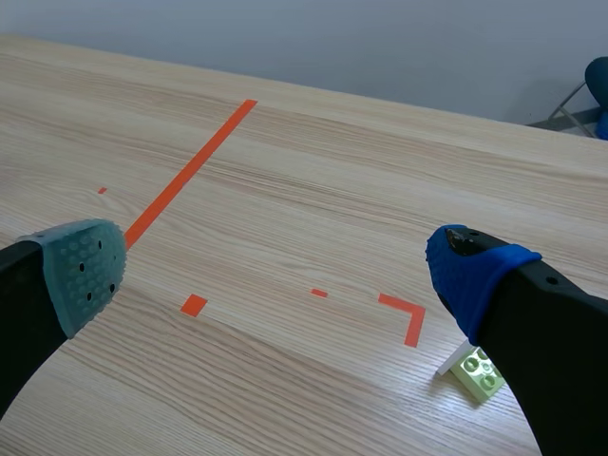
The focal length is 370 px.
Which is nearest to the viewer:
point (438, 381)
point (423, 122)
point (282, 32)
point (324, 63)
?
point (438, 381)

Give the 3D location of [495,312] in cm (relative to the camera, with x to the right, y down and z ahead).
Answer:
(4.3, 2.0, 8.6)

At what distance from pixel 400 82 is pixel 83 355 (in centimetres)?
115.9

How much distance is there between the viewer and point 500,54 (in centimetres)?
120.5

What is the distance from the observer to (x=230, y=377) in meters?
0.31

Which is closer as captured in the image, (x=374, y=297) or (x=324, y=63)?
(x=374, y=297)

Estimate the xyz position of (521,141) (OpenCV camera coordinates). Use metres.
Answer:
(0.274, -0.110, 0.478)

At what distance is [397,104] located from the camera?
0.54 metres

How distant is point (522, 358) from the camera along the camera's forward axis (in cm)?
7.8

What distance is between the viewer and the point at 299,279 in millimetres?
365

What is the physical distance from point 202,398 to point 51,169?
384mm

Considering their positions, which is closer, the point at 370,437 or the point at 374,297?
the point at 370,437

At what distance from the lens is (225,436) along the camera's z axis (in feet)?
0.92

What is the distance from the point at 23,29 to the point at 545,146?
1.06 m

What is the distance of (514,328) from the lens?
8.0cm

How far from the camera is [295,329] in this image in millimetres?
333

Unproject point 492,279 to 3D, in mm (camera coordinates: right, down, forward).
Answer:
(41, 12, 84)

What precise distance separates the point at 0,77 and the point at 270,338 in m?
0.70

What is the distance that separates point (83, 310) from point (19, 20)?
1038mm

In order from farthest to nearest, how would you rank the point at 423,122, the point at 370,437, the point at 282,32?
the point at 282,32, the point at 423,122, the point at 370,437

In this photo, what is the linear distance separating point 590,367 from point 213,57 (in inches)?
42.66

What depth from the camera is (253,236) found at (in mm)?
402

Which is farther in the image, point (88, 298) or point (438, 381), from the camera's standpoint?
point (438, 381)
